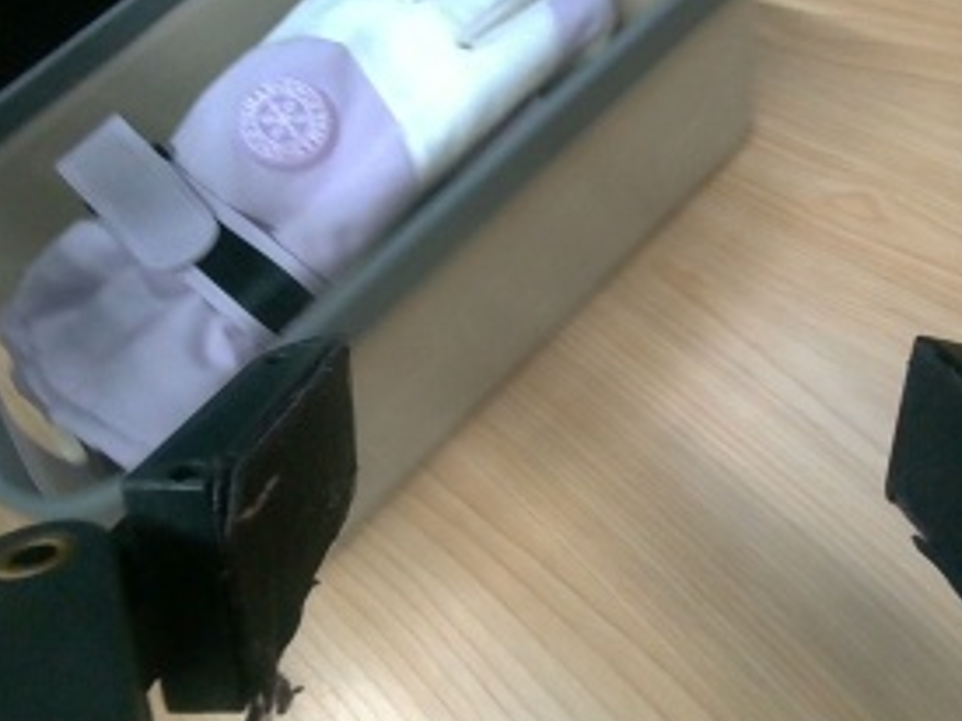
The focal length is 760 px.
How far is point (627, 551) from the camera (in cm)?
21.9
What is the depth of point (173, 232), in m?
0.23
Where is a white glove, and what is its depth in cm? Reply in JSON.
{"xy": [439, 29], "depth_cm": 25.0}
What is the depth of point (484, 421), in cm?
25.2
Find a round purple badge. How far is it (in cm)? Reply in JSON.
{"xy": [285, 110], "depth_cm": 24.3}
